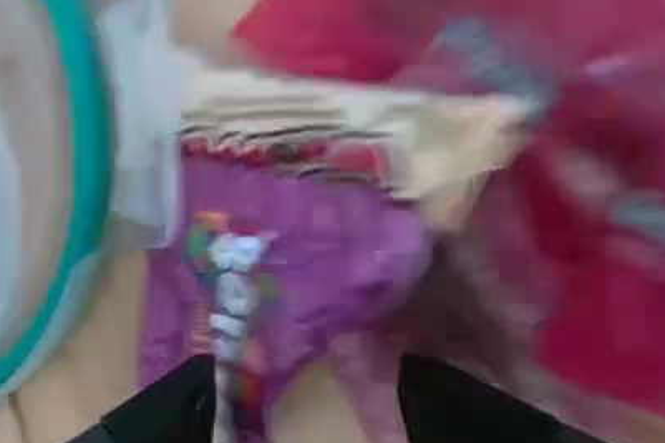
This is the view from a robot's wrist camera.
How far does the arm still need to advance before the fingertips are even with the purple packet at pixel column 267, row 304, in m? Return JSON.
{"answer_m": 0.008}
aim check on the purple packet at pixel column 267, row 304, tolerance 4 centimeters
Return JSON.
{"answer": true}
